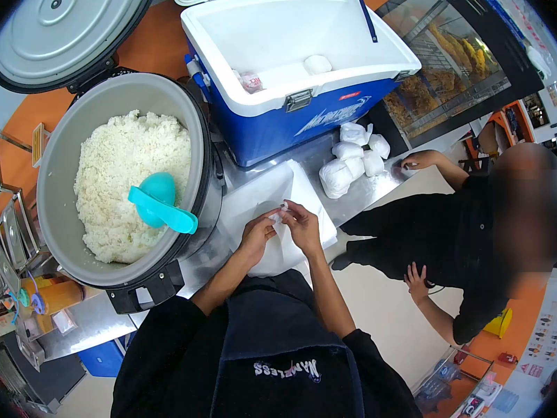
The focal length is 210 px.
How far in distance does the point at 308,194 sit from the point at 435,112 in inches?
18.81

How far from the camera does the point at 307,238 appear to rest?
0.456m

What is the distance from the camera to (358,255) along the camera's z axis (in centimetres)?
118.7

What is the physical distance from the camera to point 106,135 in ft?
1.090

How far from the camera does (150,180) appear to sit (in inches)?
12.52

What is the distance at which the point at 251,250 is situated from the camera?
43.6 centimetres

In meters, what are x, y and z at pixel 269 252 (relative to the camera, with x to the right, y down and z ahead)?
(-0.025, 0.120, 0.585)

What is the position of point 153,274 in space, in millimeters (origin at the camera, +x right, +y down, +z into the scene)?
(-173, 91, 250)

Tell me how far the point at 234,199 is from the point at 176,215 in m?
0.352

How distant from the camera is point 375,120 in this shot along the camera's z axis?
2.228 feet

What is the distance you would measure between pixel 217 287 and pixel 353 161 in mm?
528

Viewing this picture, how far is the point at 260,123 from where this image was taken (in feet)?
1.126

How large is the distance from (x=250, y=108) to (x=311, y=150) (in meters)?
0.461

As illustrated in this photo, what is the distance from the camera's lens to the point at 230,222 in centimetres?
58.1

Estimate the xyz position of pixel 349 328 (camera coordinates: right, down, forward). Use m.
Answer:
(0.148, 0.246, 0.375)

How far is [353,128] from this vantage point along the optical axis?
63.0 centimetres

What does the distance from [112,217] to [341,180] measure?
58.9 centimetres

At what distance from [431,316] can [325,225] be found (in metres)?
0.534
